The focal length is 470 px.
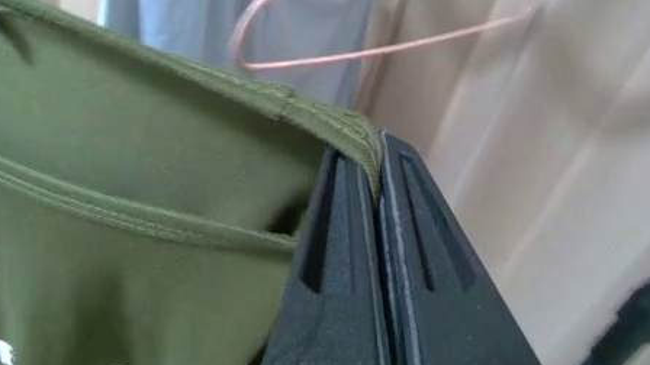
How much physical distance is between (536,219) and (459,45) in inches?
9.23

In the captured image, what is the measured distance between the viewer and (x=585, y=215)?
1.775ft

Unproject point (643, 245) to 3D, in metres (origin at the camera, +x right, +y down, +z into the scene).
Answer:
(0.355, 0.070, 0.515)

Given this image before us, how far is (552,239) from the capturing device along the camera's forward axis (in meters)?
0.58

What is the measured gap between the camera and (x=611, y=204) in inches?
20.47

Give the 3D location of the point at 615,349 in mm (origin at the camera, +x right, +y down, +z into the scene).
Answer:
(234, 134, 373)

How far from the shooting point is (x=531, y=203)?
57.4 cm

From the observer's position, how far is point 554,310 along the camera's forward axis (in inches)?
24.10

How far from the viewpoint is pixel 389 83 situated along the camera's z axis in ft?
2.05

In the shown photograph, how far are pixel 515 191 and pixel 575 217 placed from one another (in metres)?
0.07

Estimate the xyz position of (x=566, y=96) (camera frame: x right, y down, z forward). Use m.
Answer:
(0.263, -0.094, 0.501)

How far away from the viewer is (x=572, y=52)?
481 millimetres

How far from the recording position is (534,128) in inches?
21.08

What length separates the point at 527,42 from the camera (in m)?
0.50

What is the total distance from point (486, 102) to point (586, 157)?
0.414 feet

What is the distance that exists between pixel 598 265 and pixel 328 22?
1.517 feet

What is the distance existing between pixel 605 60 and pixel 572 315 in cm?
32.6

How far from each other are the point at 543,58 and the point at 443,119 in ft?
0.47
